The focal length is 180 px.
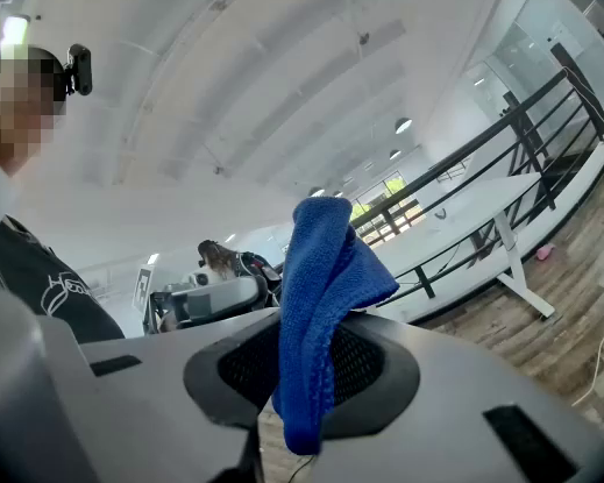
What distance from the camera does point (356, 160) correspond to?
21.874ft

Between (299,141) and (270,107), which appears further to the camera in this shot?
(299,141)

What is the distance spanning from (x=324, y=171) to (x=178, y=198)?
16.644ft

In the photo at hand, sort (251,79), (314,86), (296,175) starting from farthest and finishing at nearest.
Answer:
(296,175)
(314,86)
(251,79)

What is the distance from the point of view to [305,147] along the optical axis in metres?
4.708

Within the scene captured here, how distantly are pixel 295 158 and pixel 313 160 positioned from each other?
2.568 ft

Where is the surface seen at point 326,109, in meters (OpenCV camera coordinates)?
(0.607, -3.286, 3.690)

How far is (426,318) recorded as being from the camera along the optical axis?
1.234 meters

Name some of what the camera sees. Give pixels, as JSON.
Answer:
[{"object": "cloth", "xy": [317, 312]}]

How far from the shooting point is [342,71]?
2.766m

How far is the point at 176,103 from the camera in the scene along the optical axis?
1.849m

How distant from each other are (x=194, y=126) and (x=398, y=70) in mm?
5204

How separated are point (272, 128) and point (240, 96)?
4.275 ft

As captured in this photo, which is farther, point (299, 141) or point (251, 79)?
point (299, 141)

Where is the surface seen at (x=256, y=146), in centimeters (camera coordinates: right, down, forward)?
(-111.1, -228.8, 381.6)

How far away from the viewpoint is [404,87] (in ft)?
12.111

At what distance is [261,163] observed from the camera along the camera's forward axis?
452.0 cm

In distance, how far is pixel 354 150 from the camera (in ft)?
19.603
